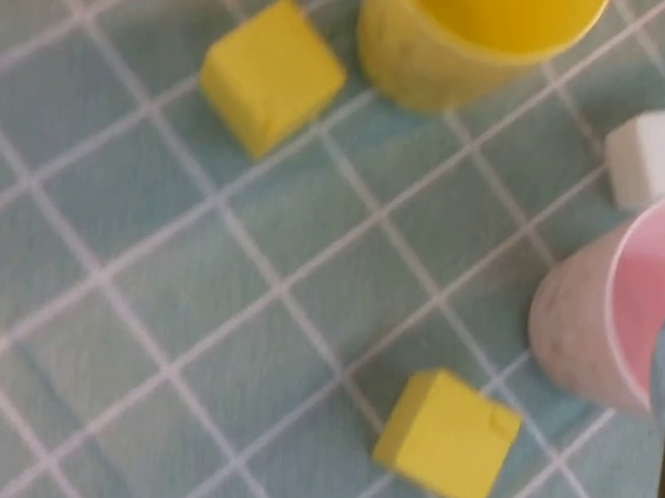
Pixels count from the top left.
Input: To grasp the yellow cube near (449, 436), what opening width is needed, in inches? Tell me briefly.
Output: The width of the yellow cube near (449, 436) is 1.8 inches.
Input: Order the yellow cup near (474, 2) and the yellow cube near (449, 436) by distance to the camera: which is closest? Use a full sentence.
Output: Between the yellow cup near (474, 2) and the yellow cube near (449, 436), the lens is nearest to the yellow cube.
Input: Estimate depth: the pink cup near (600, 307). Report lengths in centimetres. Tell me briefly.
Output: The pink cup near (600, 307) sits 26.9 centimetres from the camera.
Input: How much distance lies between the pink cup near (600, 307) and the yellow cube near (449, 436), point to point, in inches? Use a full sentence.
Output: The direct distance between the pink cup near (600, 307) and the yellow cube near (449, 436) works out to 2.7 inches.
